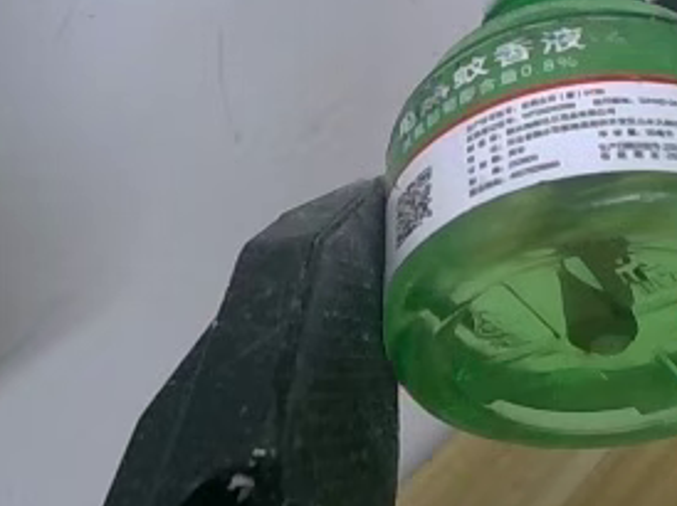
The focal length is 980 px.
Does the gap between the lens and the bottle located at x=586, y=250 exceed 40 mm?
yes
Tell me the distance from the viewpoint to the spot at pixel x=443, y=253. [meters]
0.082 m
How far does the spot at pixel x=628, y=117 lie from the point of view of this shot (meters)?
0.079 m
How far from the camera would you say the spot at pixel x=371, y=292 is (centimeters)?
8.9 cm
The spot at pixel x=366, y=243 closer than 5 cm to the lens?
no
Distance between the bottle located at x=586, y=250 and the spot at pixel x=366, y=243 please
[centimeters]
2.1 cm
